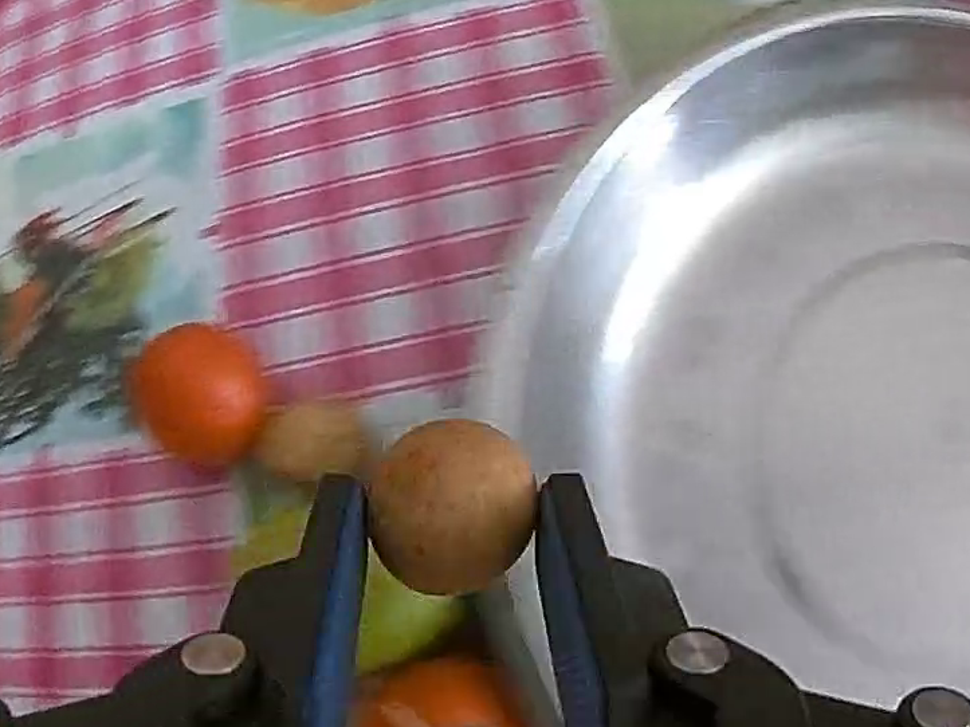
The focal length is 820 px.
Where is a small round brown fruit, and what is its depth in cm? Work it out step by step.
Location: (456, 483)
Endpoints: (452, 419), (452, 594)
Apparent size = 594 - 419 = 175 px
Actual size ≈ 2.6 cm
Distance = focal length * actual size / apparent size = 820 * 2.6 / 175 = 12.2 cm
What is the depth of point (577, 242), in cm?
18.0
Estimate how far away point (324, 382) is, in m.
0.21
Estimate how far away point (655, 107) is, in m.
0.19
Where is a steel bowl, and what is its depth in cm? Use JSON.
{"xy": [896, 331], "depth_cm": 18.4}
